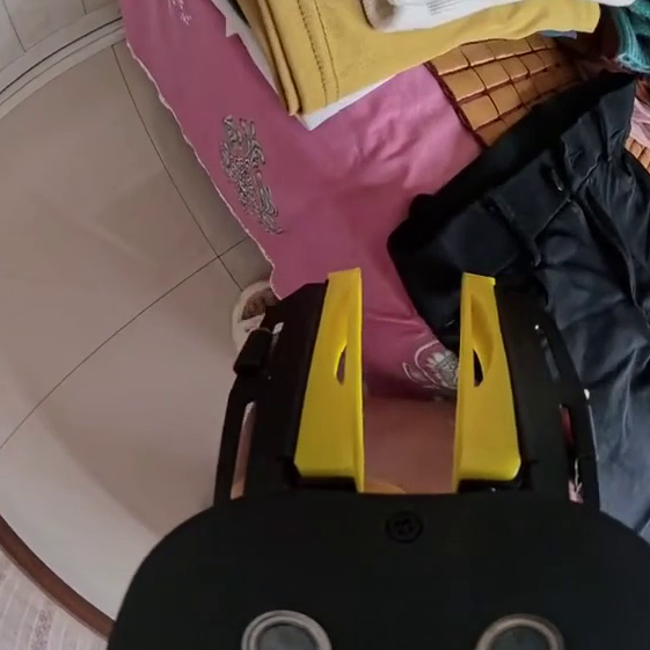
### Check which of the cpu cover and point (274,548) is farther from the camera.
No cpu cover in view, so I can't say.

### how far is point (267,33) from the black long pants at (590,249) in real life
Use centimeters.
27.7 cm

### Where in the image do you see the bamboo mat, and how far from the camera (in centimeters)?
(509,82), 20.2 cm

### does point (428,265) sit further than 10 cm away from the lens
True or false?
true

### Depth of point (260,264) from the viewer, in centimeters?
69.7 cm

